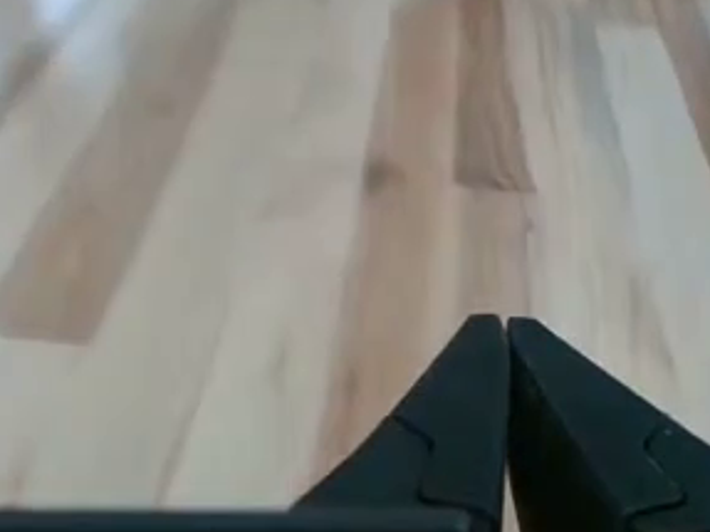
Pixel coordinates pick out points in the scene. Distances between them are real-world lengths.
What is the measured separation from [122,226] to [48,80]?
0.128 meters

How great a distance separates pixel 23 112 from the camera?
0.410m

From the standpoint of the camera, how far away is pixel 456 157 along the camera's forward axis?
39.6 cm

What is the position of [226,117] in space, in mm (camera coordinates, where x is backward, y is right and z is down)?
(-414, -64, -76)

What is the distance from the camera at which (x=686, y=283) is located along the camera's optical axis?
13.28 inches

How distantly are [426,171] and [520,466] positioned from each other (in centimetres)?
30.6

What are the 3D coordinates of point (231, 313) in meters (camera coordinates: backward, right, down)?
(-0.321, -0.047, 0.018)

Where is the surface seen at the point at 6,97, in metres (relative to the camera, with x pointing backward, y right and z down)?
(-0.419, -0.175, -0.086)

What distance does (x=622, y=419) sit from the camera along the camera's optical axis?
0.072m

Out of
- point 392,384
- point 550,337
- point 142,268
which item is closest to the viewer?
point 550,337

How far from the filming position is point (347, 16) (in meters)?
0.498

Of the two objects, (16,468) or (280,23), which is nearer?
(16,468)

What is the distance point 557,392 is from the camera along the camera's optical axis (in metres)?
0.079

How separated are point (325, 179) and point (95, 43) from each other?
17.6cm

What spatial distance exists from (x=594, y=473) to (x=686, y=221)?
33.5cm

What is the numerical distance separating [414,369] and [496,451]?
0.235m

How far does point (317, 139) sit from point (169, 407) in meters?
0.165

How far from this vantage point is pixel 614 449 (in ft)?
0.221

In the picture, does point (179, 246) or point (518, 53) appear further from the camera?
point (518, 53)

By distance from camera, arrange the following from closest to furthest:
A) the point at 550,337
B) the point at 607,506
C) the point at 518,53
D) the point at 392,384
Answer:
the point at 607,506
the point at 550,337
the point at 392,384
the point at 518,53

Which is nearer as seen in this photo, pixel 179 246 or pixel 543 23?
pixel 179 246

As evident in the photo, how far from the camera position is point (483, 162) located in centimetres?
39.4

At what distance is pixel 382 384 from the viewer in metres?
0.298
